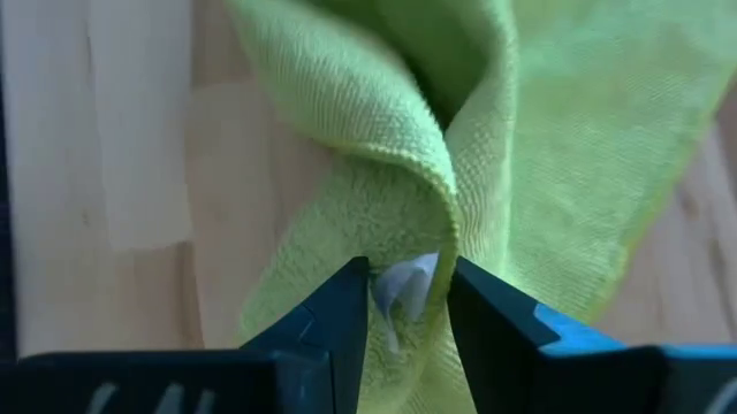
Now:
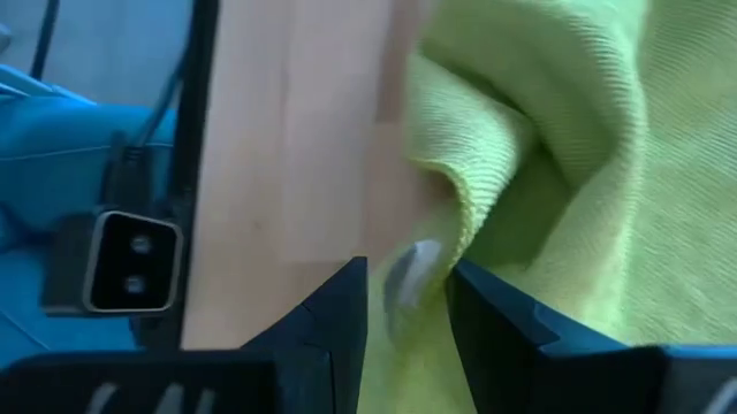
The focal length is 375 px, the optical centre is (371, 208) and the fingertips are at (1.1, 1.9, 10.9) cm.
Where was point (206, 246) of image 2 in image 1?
[30, 247]
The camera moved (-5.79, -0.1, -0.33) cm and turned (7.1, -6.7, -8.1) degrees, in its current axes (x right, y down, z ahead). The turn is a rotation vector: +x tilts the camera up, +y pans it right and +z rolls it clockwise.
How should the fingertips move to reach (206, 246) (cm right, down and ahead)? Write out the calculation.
In image 1: (30, 247)
Lens distortion: small
Without the rotation = (30, 247) rotated by (-7.1, 6.7, 8.1) degrees = (94, 247)
Parallax in x = 94 - 206 = -112 px
Pixels from centre = 94 - 371 = -277 px
Depth = (focal length × move right - pixels from centre × move ahead) / parallax = (375 × (-5.79) - (-277) × (-0.33)) / (-112) = (-2171.25 - 91.41) / (-112) = -2262.66 / (-112) = 20.2 cm
Right of the camera = (x - centre x) × depth / focal length = (206 - 371) × 20.2 / 375 = -8.9 cm
Down from the camera = (y - centre y) × depth / focal length = (246 - 208) × 20.2 / 375 = 2.0 cm
Offset = (right, down, depth) - fingertips = (-8.9, 2.0, 20.2) - (1.1, 1.9, 10.9) = (-10.0, 0.1, 9.3) cm
Would the fingertips close on that exact spot? no
